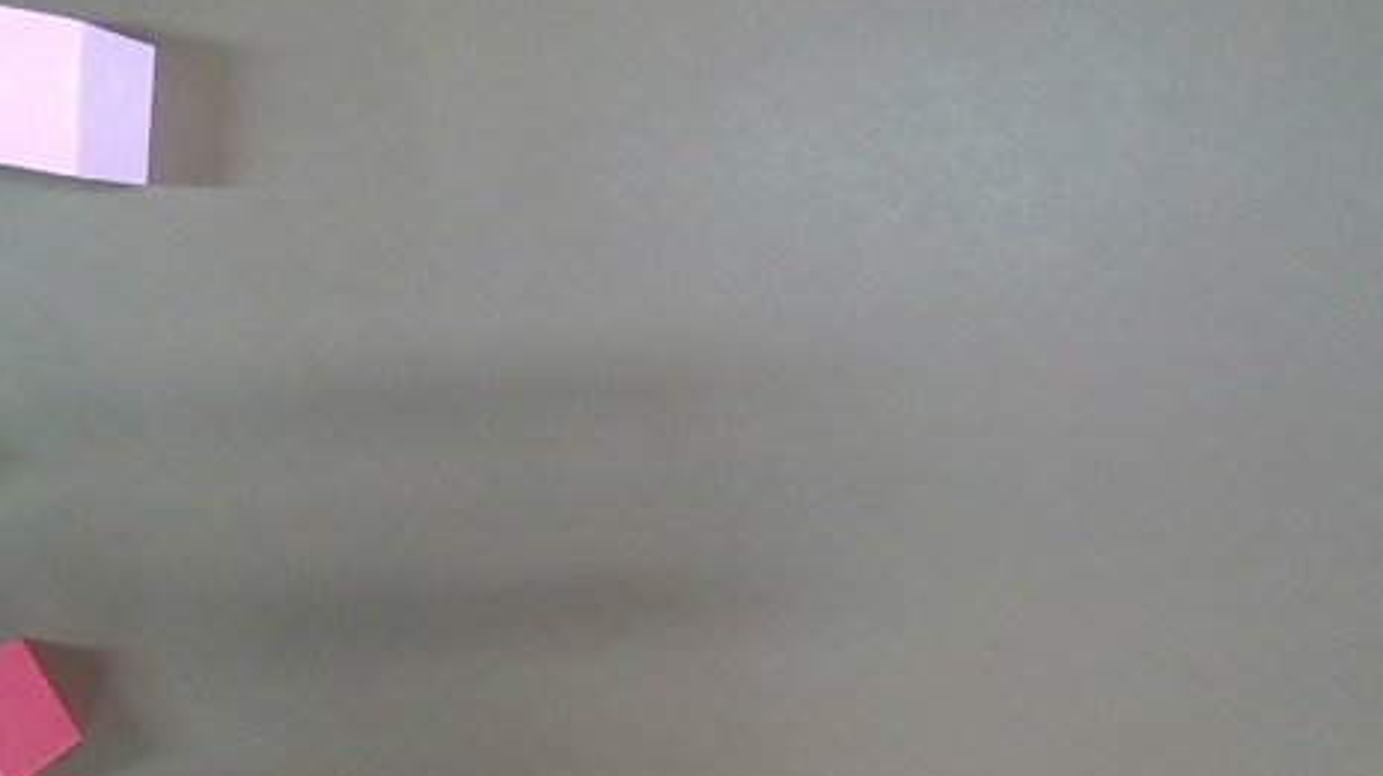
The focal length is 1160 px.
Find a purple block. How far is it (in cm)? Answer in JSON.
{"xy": [31, 90], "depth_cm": 46.4}
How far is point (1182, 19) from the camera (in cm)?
54.1
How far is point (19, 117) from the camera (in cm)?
46.7
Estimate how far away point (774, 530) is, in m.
0.583
